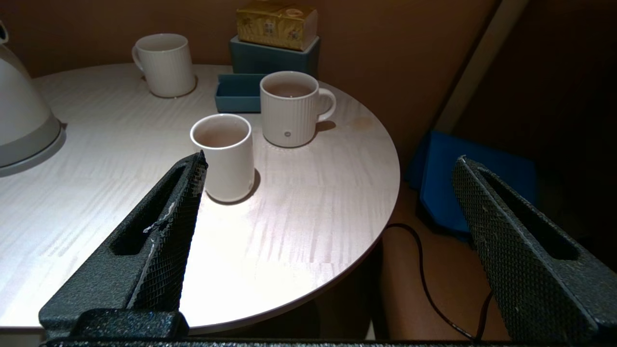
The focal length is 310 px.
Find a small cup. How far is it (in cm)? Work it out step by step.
Position in the image: (221, 133)
Edges: (215, 114), (239, 199)
Size in pixels = sqrt((239 - 215)**2 + (199 - 114)**2) = 88 px
Physical size ~ 11.4 cm
Distance from the camera = focal length * physical size / size in pixels = 310 * 11.4 / 88 = 40.2 cm
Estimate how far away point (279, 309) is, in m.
0.329
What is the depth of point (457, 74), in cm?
64.6
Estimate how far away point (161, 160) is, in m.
0.460
